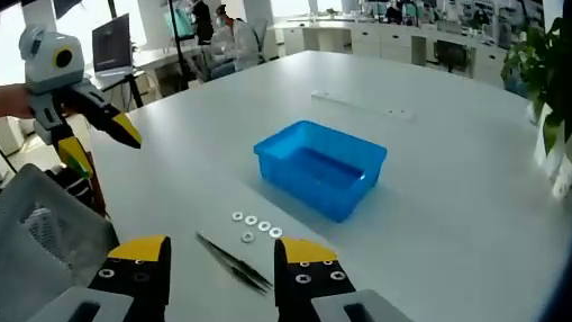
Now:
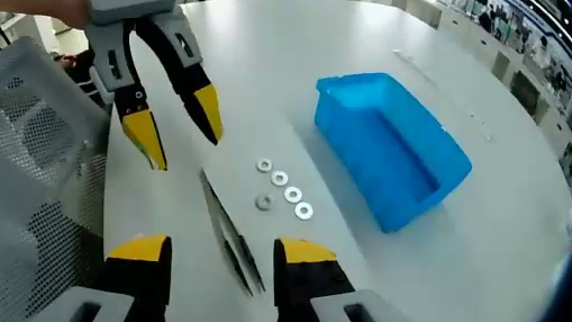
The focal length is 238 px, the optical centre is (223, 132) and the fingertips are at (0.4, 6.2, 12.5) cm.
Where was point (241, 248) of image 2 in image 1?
[243, 267]
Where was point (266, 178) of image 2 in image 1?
[242, 223]
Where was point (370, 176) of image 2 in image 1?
[312, 193]
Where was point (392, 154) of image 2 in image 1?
[323, 171]
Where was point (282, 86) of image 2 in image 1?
[229, 158]
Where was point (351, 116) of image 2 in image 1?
[285, 161]
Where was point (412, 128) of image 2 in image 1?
[334, 148]
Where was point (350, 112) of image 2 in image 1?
[283, 159]
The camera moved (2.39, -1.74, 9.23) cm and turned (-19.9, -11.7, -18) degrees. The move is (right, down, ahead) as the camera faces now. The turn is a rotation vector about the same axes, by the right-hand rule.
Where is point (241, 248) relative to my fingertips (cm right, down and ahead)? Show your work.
Match in image 1: (243, 267)
Lens distortion: too large to triangulate
Depth ≈ 16.6 cm
Right of the camera ≈ 1.4 cm
Down from the camera ≈ 8.9 cm
Offset = (right, down, depth) - fingertips = (1.4, 8.9, 16.6) - (0.4, 6.2, 12.5) = (1.0, 2.7, 4.1) cm
Is that point where the fingertips would close? no
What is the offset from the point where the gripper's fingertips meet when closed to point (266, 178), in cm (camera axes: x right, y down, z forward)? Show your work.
Match in image 1: (242, 223)
Lens distortion: too large to triangulate
Depth ≈ 21.2 cm
Right of the camera ≈ 4.0 cm
Down from the camera ≈ 4.2 cm
Offset = (right, down, depth) - fingertips = (4.0, 4.2, 21.2) - (0.4, 6.2, 12.5) = (3.6, -2.0, 8.7) cm
Is that point where the fingertips would close? no
